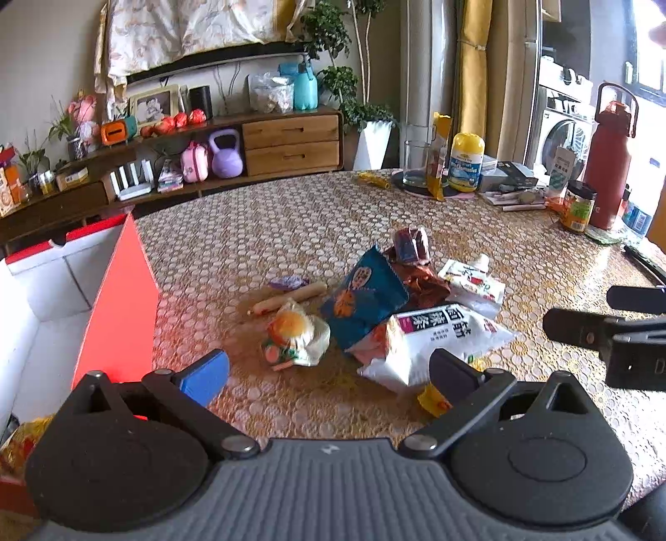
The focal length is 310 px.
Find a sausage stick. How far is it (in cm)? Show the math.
Pixel: (317, 288)
Edges: (248, 313), (326, 285)
Size in the image = sqrt((326 - 248)^2 + (313 - 285)^2) = 83 px
Actual size: about 8.4 cm
Depth = focal length * actual size / size in the image = 310 * 8.4 / 83 = 31.4 cm
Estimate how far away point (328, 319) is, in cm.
27.5
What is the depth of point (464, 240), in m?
0.405
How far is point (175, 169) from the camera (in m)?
1.484
